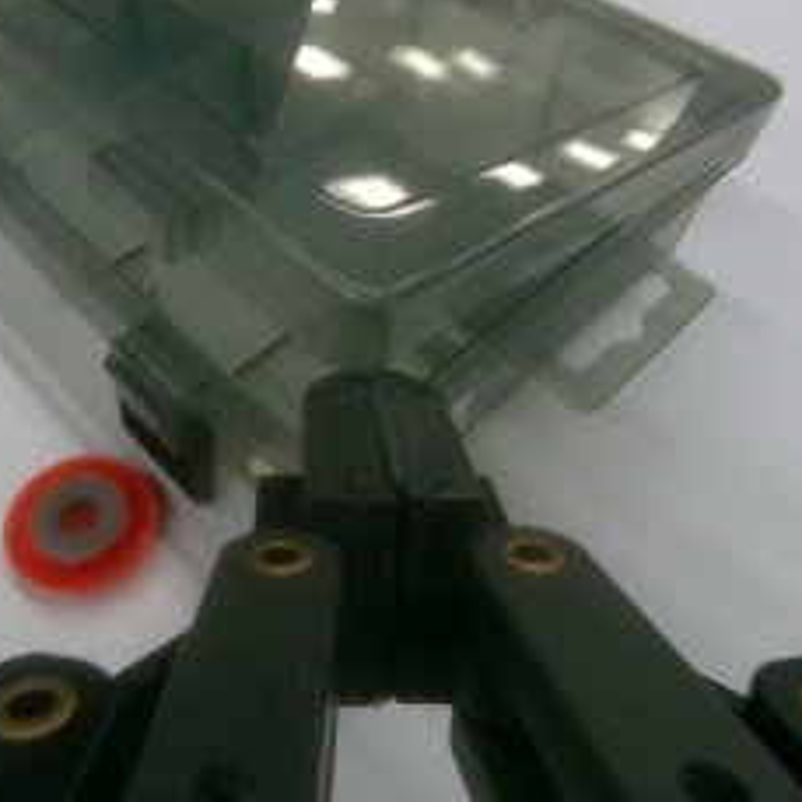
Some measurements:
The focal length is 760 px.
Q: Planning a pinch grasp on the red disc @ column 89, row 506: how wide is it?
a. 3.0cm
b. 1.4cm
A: a.
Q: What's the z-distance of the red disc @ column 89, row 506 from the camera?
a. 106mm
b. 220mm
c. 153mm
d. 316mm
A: c.
